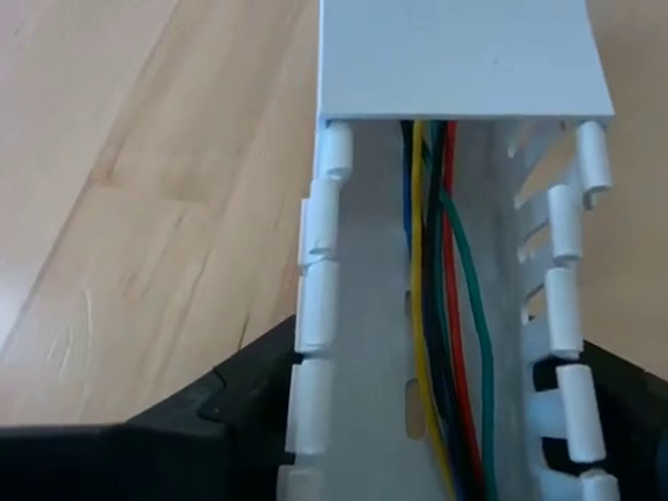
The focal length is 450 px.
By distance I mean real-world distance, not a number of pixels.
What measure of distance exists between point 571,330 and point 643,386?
1.4 centimetres

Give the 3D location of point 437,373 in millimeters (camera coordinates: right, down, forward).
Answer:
(24, 28, 100)

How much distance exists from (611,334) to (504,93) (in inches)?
2.73

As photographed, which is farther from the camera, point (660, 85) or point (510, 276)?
point (660, 85)

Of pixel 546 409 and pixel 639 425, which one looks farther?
pixel 546 409

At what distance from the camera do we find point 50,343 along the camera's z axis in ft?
0.421

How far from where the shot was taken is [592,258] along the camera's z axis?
0.114 meters

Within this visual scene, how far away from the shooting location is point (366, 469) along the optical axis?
10.0cm

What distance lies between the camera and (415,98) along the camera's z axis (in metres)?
0.078

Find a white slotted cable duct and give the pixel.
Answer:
(447, 251)

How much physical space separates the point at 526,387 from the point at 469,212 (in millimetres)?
44

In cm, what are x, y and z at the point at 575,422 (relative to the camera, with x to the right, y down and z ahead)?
(3.8, 2.7, 6.8)

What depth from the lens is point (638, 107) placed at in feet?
0.422

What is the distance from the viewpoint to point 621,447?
0.063m

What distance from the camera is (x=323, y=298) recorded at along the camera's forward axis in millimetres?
74

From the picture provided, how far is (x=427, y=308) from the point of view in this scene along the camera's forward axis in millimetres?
103

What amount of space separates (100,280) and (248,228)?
0.144 ft
